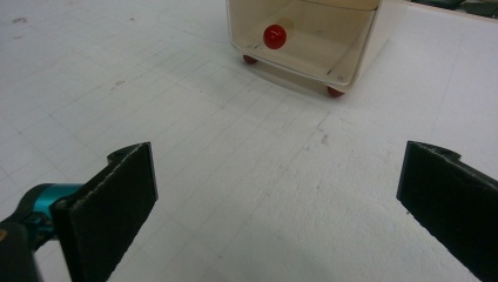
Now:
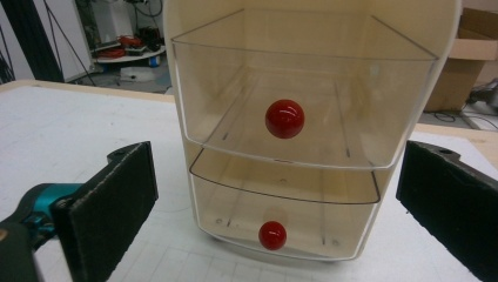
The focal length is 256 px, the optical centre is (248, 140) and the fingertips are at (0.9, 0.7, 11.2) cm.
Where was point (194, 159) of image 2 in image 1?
out of view
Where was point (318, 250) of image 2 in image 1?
[319, 75]
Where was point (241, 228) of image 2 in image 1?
[264, 52]
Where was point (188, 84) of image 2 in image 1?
out of view
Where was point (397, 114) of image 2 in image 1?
out of view
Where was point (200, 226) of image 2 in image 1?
[232, 42]
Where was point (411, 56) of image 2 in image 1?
out of view
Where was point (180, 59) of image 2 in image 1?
out of view
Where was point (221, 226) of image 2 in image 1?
[250, 48]
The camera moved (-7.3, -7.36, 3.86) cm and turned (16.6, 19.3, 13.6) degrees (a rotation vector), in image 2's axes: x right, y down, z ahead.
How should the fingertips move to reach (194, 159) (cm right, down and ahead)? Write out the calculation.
In image 1: out of view, so can't triangulate
Depth by eye ≈ 16.5 cm
Right of the camera = (x − centre x) × depth / focal length = (194 − 248) × 16.5 / 256 = -3.5 cm
Down from the camera = (y − centre y) × depth / focal length = (159 − 140) × 16.5 / 256 = 1.2 cm
From the fingertips = (right, down, depth) − fingertips = (-3.5, 1.2, 16.5) − (0.9, 0.7, 11.2) = (-4.4, 0.5, 5.3) cm
If I closed now, would that point be between the fingertips? no
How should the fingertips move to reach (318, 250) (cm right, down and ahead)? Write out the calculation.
In image 1: (319, 75)
Lens distortion: small
With the camera's turn undone = (319, 75) rotated by (-16.6, -19.3, -13.6) degrees = (223, 147)
Shift in y = 147 − 250 = -103 px
Pixels from centre = 147 − 140 = 7 px
Depth = (focal length × move down − pixels from centre × move ahead) / shift = (256 × (-7.36) − 7 × 3.86) / (-103) = (-1884.16 − 27.02) / (-103) = -1911.18 / (-103) = 18.6 cm
Right of the camera = (x − centre x) × depth / focal length = (318 − 248) × 18.6 / 256 = 5.1 cm
Down from the camera = (y − centre y) × depth / focal length = (250 − 140) × 18.6 / 256 = 8.0 cm
From the fingertips = (right, down, depth) − fingertips = (5.1, 8.0, 18.6) − (0.9, 0.7, 11.2) = (4.2, 7.3, 7.4) cm
If I closed now, would that point be between the fingertips? no
